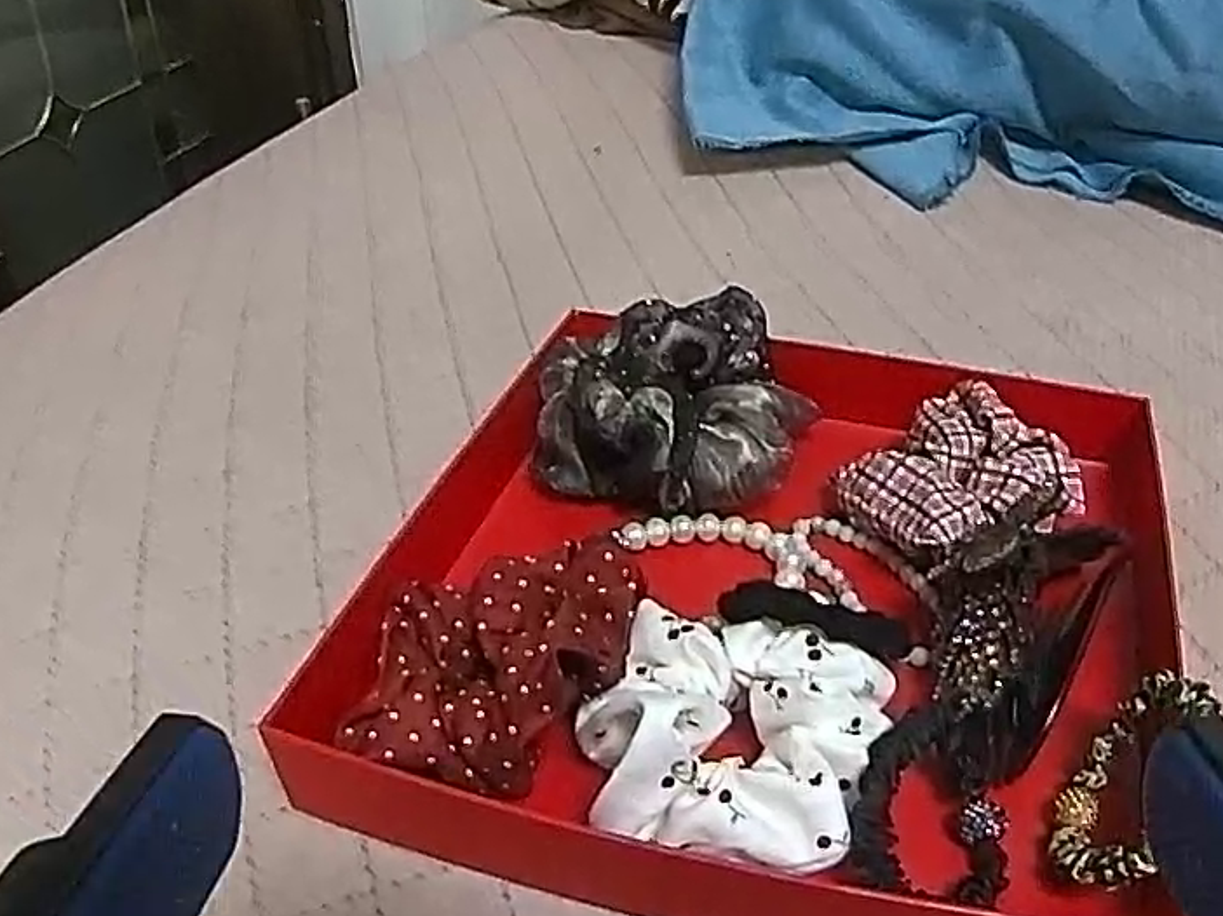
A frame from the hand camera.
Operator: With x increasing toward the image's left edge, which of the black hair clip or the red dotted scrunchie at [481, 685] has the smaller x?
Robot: the black hair clip
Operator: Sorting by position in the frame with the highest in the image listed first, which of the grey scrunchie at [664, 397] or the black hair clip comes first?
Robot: the grey scrunchie
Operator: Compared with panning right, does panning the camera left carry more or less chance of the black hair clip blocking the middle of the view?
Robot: less
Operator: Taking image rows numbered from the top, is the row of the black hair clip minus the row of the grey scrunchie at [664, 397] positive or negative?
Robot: positive
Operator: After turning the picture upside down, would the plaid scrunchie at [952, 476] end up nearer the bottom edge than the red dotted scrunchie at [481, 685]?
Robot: yes
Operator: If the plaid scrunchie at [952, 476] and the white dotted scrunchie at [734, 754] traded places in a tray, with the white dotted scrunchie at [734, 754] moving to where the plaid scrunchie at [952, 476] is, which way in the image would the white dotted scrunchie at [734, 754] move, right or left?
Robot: right
